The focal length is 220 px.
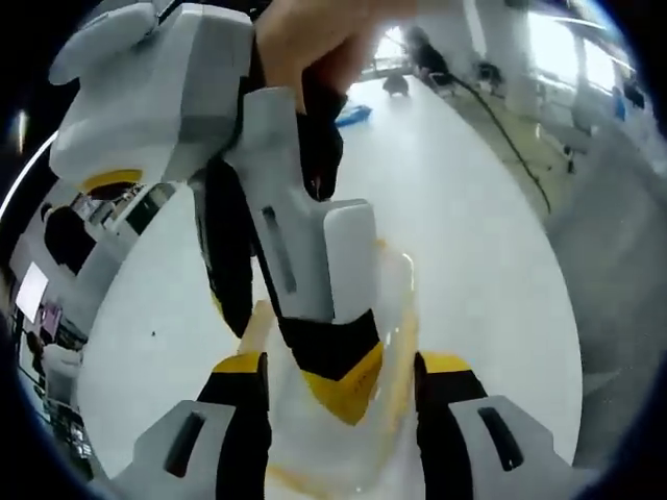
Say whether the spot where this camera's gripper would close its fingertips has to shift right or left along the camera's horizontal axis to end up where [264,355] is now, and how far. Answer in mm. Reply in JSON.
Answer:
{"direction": "left", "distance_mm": 36}

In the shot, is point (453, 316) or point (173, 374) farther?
point (173, 374)

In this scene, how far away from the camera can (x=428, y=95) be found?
68.1cm

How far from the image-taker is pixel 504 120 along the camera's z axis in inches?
81.72

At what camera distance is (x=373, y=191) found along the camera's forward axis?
0.332 meters

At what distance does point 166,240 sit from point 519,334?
0.748 metres

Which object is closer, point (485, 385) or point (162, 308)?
point (485, 385)

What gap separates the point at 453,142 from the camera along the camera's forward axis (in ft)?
1.241

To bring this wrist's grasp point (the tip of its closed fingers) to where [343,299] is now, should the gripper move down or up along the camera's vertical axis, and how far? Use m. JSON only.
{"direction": "up", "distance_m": 0.037}

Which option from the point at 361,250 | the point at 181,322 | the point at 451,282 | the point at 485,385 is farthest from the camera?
the point at 181,322

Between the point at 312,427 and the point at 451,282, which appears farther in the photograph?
the point at 451,282

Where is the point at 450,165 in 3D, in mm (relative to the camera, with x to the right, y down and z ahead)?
(190, -147, 327)

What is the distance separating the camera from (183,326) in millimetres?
258

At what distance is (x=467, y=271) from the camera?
0.202 m

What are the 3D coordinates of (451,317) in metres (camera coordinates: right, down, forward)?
(0.103, 0.062, 0.179)

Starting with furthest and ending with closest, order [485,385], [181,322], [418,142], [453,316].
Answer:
[418,142] > [181,322] > [453,316] > [485,385]

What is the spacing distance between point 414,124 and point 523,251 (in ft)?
1.439

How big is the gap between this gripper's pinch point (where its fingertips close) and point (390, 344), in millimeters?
80

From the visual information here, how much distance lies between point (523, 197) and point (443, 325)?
23.9cm

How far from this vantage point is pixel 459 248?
0.223 metres

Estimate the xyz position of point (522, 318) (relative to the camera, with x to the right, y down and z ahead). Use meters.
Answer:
(0.173, 0.065, 0.149)

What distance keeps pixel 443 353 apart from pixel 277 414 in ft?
0.526

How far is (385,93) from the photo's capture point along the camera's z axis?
2.757 feet

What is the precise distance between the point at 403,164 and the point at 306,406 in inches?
15.11

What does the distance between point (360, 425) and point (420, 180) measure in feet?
1.080

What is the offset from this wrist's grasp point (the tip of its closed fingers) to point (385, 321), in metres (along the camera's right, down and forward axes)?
(0.044, 0.016, 0.072)

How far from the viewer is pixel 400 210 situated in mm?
287
